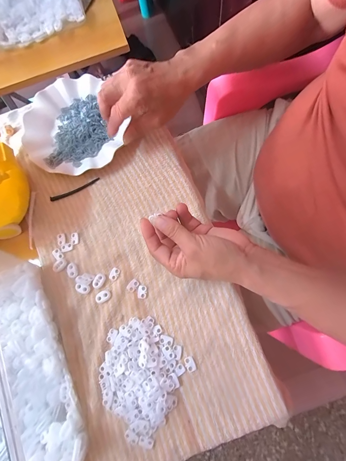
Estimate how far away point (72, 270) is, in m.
0.344
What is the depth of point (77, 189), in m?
0.374
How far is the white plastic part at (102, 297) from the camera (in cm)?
33.5
